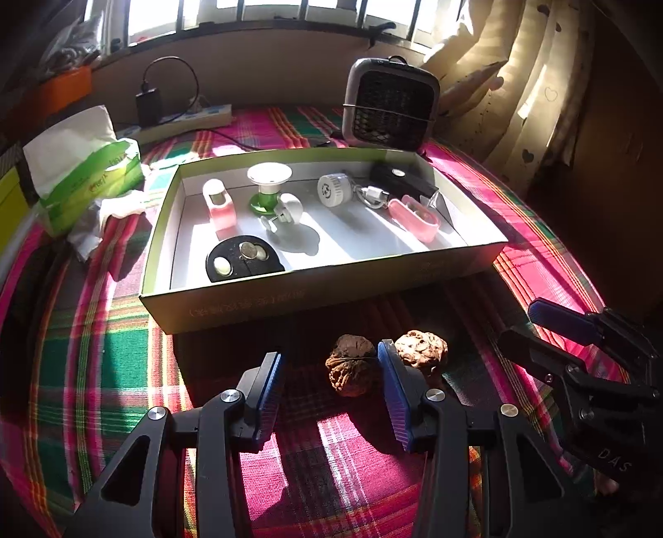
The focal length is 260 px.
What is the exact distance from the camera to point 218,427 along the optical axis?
0.200 feet

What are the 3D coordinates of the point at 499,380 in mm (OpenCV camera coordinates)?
(109, 64, 130)

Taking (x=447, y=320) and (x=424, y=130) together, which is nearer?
(x=447, y=320)

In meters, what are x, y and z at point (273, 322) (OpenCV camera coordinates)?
(-0.032, 0.023, 0.140)

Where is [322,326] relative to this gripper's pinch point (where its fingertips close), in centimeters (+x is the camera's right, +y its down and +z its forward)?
(-0.5, -1.0, 1.2)

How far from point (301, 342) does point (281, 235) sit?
0.08 m

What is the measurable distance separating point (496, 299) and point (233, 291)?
0.19m

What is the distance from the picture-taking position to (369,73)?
225mm

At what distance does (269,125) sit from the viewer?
1.165 feet

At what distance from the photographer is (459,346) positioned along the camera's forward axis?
0.14 metres

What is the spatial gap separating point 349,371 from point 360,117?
0.29 m

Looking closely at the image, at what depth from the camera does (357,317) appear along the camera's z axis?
14.9 cm

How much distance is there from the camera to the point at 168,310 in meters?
0.10

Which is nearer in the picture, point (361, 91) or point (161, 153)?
point (361, 91)

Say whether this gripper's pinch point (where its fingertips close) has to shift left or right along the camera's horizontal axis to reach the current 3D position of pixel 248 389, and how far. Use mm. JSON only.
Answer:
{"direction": "left", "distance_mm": 29}

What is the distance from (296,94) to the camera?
18.64 inches

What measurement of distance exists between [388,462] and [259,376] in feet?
0.25

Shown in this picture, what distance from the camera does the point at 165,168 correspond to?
0.781 ft

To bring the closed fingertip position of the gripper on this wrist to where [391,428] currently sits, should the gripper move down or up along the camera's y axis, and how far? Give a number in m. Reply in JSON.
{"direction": "down", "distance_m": 0.038}

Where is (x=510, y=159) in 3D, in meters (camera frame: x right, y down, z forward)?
(0.628, -0.425, 0.655)

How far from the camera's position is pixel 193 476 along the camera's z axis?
0.08 m

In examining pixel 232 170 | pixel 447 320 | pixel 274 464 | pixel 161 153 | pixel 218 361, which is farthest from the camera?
pixel 161 153

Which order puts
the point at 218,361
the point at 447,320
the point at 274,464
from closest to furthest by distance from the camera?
the point at 274,464 → the point at 218,361 → the point at 447,320

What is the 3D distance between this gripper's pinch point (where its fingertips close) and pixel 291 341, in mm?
21

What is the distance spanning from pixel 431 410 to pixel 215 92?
2.097 ft

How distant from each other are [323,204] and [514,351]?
179 millimetres
